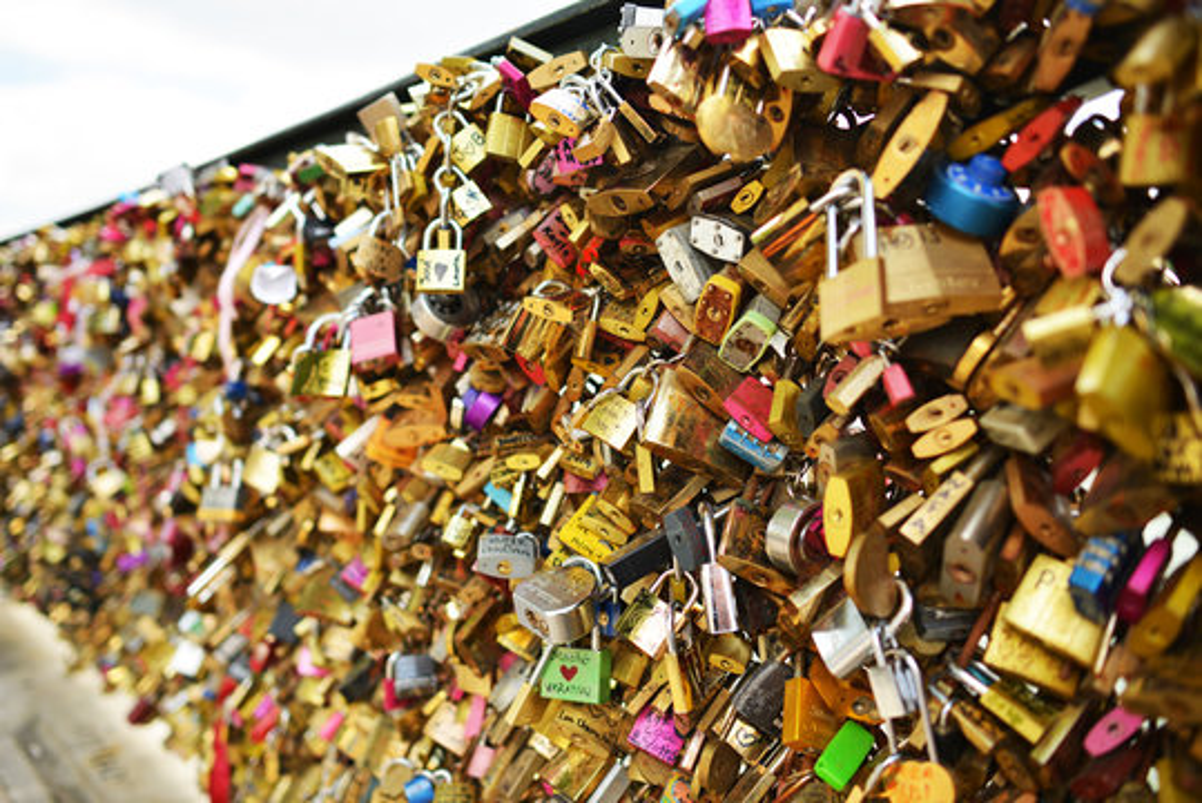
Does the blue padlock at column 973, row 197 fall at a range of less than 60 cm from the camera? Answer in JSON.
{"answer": true}
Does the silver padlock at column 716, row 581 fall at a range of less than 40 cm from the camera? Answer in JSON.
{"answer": false}
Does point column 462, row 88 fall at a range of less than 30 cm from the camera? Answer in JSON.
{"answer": false}
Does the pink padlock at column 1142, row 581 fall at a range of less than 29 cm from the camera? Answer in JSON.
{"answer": false}
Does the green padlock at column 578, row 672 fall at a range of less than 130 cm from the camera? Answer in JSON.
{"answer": true}
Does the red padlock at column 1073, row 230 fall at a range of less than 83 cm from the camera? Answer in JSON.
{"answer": true}
